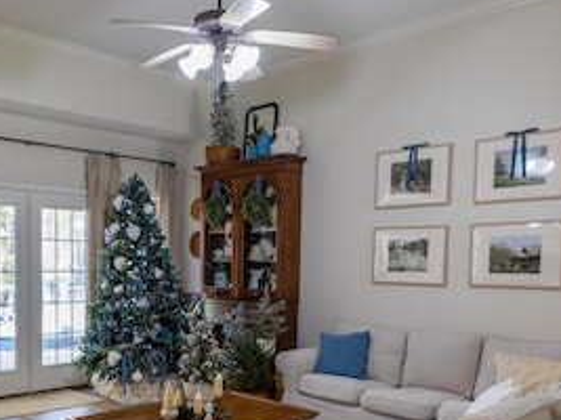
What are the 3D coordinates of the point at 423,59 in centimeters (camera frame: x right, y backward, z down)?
(113, -576, -122)

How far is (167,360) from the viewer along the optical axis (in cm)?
602

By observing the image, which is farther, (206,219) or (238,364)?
(206,219)

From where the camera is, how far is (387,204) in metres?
5.82

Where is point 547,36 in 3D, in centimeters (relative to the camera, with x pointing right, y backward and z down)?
(187, -520, -122)

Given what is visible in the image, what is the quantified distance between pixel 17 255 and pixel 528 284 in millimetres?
4564

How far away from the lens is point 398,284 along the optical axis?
224 inches

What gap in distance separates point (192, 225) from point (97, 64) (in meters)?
2.28

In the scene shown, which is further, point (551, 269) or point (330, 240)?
point (330, 240)

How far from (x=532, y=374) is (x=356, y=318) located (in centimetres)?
183

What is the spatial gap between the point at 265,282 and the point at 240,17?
3.33m

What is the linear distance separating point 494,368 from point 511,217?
1.21 meters

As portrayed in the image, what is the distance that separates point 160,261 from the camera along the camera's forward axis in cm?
625

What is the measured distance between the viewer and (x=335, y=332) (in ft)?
18.9

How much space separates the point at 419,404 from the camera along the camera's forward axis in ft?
14.6

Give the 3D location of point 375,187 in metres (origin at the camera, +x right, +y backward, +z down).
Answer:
(0.80, -5.92, -0.17)

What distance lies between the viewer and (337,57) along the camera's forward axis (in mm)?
6282

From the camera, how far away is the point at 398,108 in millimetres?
5867

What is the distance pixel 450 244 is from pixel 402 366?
3.57 feet

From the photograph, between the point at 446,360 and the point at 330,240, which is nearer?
the point at 446,360

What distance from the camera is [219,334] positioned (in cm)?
605
